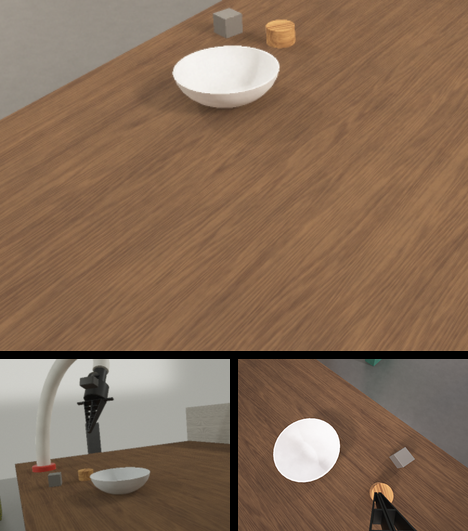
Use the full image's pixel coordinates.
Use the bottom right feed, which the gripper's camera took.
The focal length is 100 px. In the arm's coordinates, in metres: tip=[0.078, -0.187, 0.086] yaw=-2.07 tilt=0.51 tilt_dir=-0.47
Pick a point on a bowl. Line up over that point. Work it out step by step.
Bowl: at (306, 450)
Spot straight below the gripper: (363, 485)
Error right in the picture ≈ -0.150 m
Error up in the picture ≈ 0.081 m
Picture right, in the arm's axes = (cos(yaw), sin(yaw)) = (cos(-2.07), sin(-2.07)) = (-0.479, -0.878)
Picture up, in the arm's axes = (-sin(yaw), cos(yaw)) = (0.878, -0.479)
Move = error right * picture right + error up * picture up = -0.150 * (-0.479, -0.878) + 0.081 * (0.878, -0.479) = (0.143, 0.093) m
Goal = tip + move = (0.078, -0.187) + (0.143, 0.093) = (0.221, -0.094) m
Distance to move = sqrt(0.143^2 + 0.093^2) = 0.171 m
Lined up already (within 0.02 m)? 0.171 >= 0.02, so no
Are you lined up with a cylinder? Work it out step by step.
Cylinder: at (382, 489)
Spot straight below the gripper: (363, 485)
Error right in the picture ≈ 0.036 m
Error up in the picture ≈ -0.006 m
Picture right, in the arm's axes = (cos(yaw), sin(yaw)) = (cos(-2.07), sin(-2.07)) = (-0.479, -0.878)
Picture up, in the arm's axes = (-sin(yaw), cos(yaw)) = (0.878, -0.479)
Move = error right * picture right + error up * picture up = 0.036 * (-0.479, -0.878) + (-0.006) * (0.878, -0.479) = (-0.023, -0.029) m
Goal = tip + move = (0.078, -0.187) + (-0.023, -0.029) = (0.055, -0.216) m
Distance to move = sqrt((-0.023)^2 + (-0.029)^2) = 0.037 m
Lined up (within 0.02 m)? 0.037 >= 0.02, so no
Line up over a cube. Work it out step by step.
Cube: at (401, 458)
Spot straight below the gripper: (363, 485)
Error right in the picture ≈ 0.082 m
Error up in the picture ≈ 0.062 m
Picture right, in the arm's axes = (cos(yaw), sin(yaw)) = (cos(-2.07), sin(-2.07)) = (-0.479, -0.878)
Picture up, in the arm's axes = (-sin(yaw), cos(yaw)) = (0.878, -0.479)
Move = error right * picture right + error up * picture up = 0.082 * (-0.479, -0.878) + 0.062 * (0.878, -0.479) = (0.015, -0.102) m
Goal = tip + move = (0.078, -0.187) + (0.015, -0.102) = (0.093, -0.289) m
Distance to move = sqrt(0.015^2 + (-0.102)^2) = 0.103 m
Lined up already (within 0.02 m)? 0.103 >= 0.02, so no
